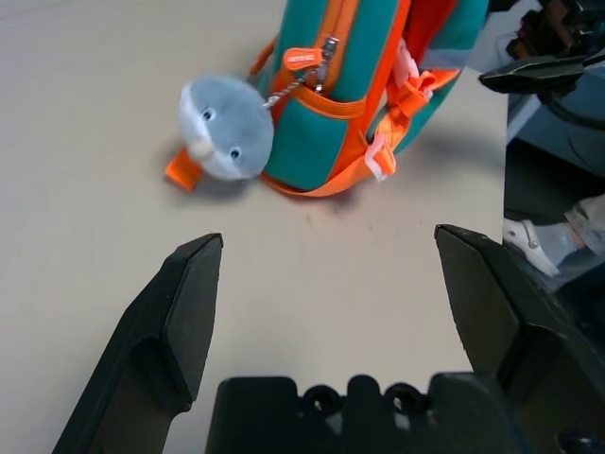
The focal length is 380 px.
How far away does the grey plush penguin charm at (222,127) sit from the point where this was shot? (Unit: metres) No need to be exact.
0.27 m
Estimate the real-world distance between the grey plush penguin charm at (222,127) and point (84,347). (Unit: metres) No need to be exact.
0.17 m
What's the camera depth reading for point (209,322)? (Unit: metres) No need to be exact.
0.11 m
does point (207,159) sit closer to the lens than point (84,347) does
no
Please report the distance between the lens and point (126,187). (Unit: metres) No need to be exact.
0.30 m
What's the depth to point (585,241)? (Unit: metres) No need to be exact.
1.15 m
